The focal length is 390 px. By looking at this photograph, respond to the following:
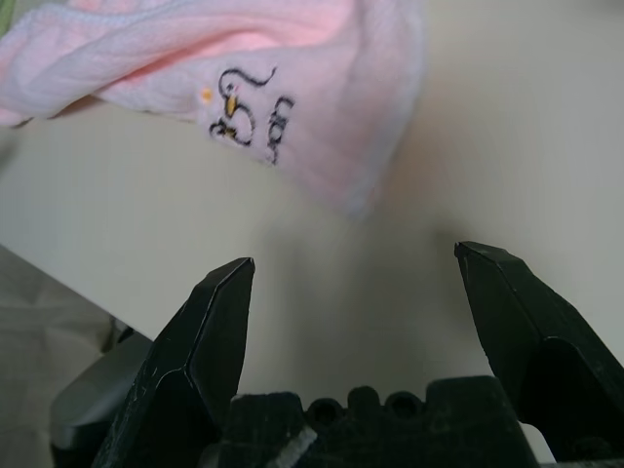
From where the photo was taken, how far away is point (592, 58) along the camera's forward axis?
0.440 feet

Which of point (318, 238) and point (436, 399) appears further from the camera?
point (318, 238)

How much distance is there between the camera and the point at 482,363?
0.136 meters

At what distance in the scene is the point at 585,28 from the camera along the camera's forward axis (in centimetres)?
13.7

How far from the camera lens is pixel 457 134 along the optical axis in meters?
0.152

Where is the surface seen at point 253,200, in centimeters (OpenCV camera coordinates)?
(-2.7, -1.7, 19.3)

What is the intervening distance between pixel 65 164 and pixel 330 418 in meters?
0.287

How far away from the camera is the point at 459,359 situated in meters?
0.140

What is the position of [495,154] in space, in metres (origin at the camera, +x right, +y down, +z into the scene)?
(0.071, -0.030, 0.144)

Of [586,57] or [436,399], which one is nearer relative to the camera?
[436,399]

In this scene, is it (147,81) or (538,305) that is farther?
(147,81)

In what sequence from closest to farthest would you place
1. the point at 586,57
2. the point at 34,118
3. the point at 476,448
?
1. the point at 476,448
2. the point at 586,57
3. the point at 34,118

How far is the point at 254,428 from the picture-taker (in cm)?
6.0

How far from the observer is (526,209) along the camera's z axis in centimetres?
13.7

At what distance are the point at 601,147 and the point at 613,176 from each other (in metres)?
0.011

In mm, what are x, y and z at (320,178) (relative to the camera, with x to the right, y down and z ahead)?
(6, -25, 177)

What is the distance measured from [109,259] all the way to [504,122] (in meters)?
0.226

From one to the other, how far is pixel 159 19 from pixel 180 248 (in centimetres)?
13.0

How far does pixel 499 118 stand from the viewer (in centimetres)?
14.5

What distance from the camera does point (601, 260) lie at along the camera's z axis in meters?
0.124

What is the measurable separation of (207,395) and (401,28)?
0.546ft

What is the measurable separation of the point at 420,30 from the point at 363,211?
0.270 ft

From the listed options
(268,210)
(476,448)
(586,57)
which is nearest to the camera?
(476,448)
